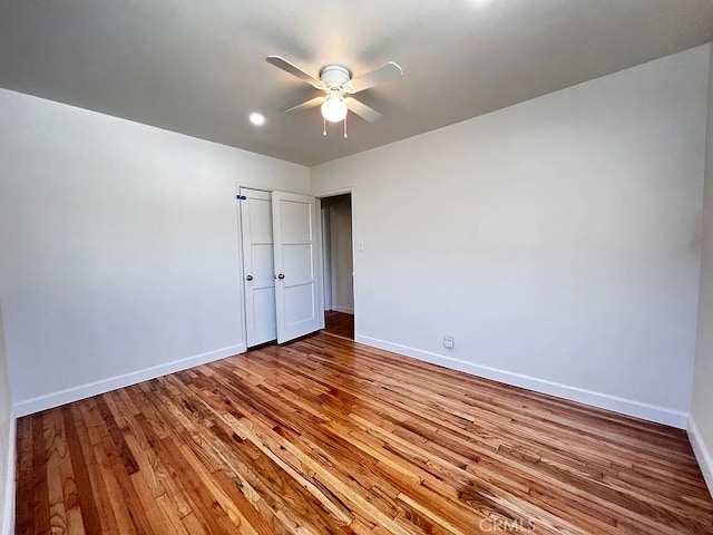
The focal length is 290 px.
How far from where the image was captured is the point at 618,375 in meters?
2.25

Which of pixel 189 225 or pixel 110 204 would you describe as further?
pixel 189 225

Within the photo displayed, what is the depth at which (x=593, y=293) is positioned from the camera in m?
2.32

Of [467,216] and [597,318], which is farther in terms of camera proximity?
[467,216]

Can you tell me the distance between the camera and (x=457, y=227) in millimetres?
3051

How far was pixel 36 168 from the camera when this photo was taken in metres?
2.40

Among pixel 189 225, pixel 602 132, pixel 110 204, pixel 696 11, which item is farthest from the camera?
pixel 189 225

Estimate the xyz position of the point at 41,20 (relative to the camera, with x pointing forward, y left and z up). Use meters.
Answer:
(1.56, 1.72, 1.35)

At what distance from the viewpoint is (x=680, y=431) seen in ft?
6.61

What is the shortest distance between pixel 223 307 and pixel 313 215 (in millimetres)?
1927

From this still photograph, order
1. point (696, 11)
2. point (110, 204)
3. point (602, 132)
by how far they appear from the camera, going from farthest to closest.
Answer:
point (110, 204), point (602, 132), point (696, 11)

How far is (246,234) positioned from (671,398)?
4.36 metres

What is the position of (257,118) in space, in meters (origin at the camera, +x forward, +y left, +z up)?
(2.80, 0.97, 1.46)

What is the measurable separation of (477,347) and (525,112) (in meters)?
2.28

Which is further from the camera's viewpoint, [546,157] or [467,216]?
[467,216]

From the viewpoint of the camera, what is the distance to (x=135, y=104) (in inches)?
98.2

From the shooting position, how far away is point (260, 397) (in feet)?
8.60

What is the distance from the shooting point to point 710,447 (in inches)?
64.1

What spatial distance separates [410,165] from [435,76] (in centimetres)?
125

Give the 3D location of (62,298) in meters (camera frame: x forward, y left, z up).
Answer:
(2.53, 2.60, -0.27)

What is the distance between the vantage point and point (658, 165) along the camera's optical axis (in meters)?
2.04

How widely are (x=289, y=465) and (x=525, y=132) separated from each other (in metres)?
3.23

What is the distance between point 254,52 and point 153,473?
272 cm
